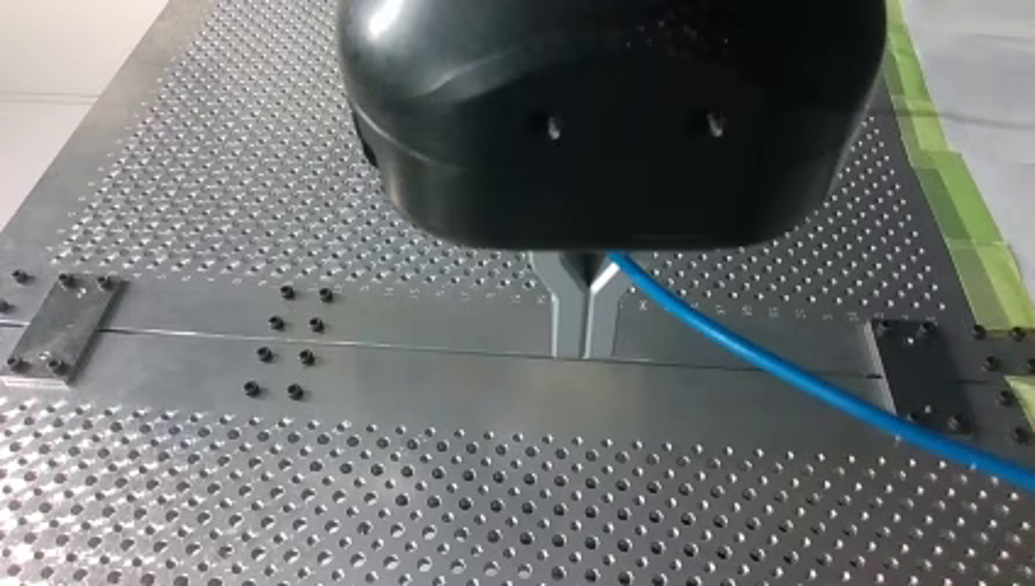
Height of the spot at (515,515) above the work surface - 0 inches
